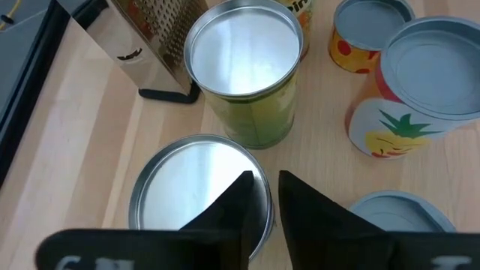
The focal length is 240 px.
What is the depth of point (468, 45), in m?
0.14
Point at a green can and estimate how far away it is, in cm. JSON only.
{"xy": [244, 43], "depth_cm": 13.9}
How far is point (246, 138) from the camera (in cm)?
19.2
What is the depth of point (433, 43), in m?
0.14
